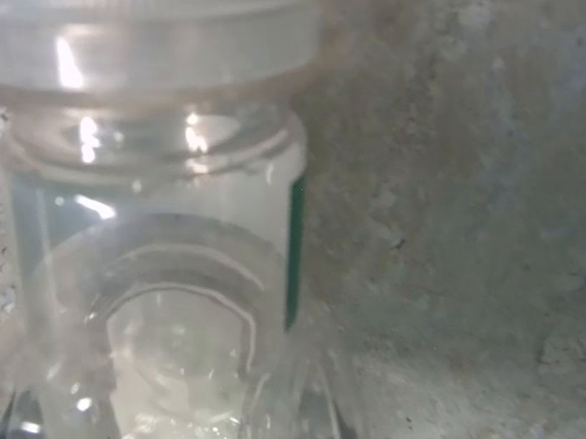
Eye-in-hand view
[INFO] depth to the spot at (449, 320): 4.6 inches
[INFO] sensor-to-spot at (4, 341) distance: 4.4 inches
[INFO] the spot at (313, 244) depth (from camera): 4.1 inches
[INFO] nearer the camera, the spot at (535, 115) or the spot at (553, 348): the spot at (535, 115)
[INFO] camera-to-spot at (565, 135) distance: 3.9 inches
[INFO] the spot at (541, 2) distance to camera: 3.5 inches
